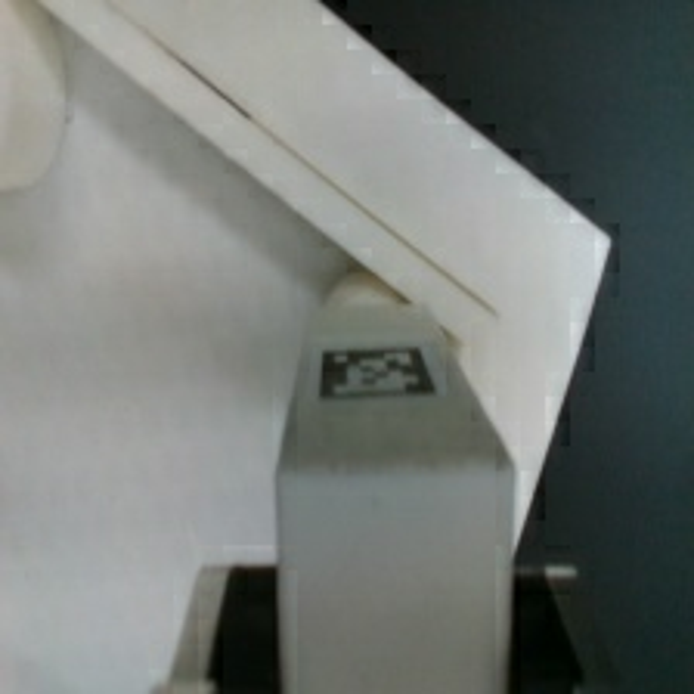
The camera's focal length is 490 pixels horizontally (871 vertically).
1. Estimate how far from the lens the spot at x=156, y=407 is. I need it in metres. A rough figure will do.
Roughly 0.16 m from the viewpoint.
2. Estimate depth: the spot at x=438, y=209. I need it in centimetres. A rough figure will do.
About 12 cm from the camera.
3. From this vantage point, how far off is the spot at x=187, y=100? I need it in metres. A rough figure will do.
I'd say 0.12 m.
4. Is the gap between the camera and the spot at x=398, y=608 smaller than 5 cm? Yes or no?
No
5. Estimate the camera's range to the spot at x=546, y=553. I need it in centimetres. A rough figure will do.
The depth is 16 cm.
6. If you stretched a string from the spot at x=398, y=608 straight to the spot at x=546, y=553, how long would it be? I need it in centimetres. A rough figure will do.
roughly 11 cm
